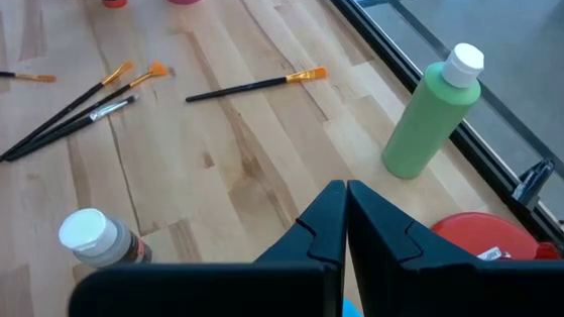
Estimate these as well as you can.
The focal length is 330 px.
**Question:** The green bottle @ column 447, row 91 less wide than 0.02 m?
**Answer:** No.

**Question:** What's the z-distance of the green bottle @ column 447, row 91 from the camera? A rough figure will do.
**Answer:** 27 cm.

